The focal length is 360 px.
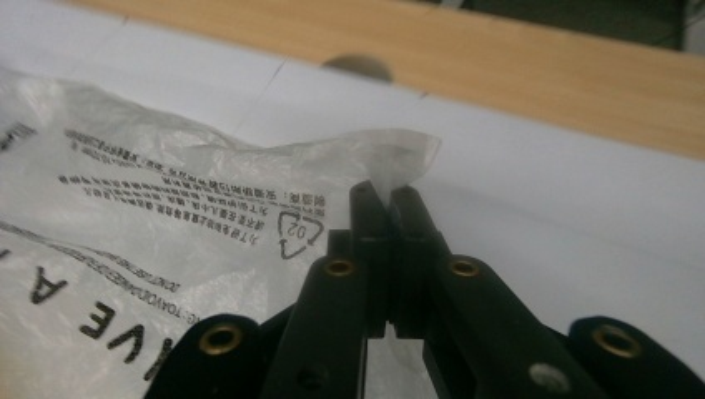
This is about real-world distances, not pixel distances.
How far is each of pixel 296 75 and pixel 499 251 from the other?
136mm

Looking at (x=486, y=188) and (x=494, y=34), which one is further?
(x=494, y=34)

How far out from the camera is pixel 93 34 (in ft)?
0.75

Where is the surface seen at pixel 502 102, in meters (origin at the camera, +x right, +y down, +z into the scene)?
(0.085, -0.055, 0.204)

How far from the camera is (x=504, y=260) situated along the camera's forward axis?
140 mm

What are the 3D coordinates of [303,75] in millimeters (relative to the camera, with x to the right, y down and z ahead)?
(-26, -67, 197)

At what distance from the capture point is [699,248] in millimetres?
137

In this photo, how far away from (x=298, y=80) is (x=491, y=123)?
10.2 cm

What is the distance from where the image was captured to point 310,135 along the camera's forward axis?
17.7cm

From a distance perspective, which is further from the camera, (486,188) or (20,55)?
(20,55)

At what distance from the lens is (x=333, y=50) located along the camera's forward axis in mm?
231

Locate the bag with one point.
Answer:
[167,192]

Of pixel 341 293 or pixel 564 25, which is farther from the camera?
pixel 564 25

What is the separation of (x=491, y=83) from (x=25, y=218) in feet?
0.81

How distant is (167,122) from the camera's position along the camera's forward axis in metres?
0.18

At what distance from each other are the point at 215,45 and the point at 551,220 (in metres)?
0.20

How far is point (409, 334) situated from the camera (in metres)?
0.08

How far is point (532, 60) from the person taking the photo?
0.709ft
